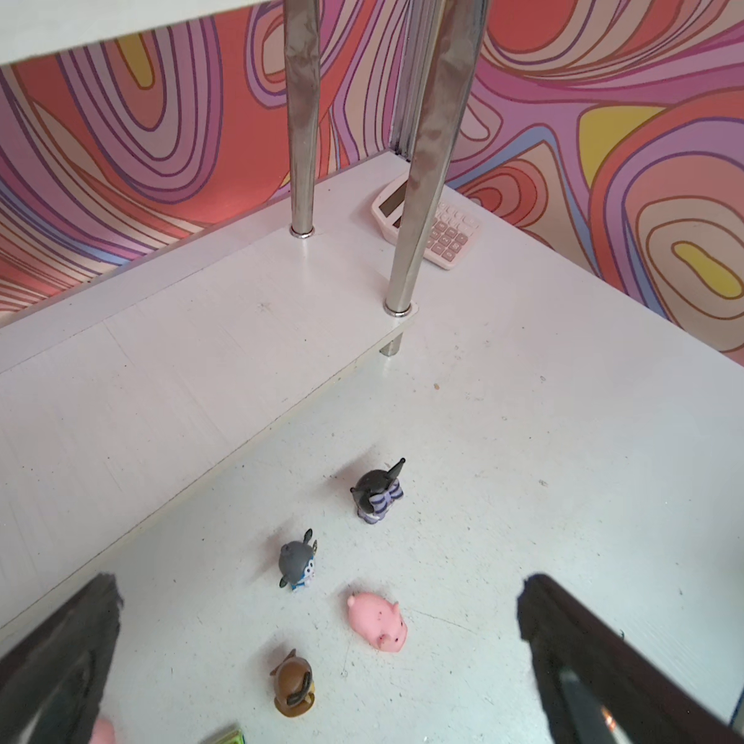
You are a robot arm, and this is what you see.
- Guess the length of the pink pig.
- 4.7 centimetres
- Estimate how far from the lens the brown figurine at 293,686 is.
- 27.3 centimetres
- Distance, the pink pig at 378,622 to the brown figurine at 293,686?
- 7.4 centimetres
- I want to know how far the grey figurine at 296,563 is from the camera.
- 31.9 centimetres
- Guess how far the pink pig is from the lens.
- 31.1 centimetres
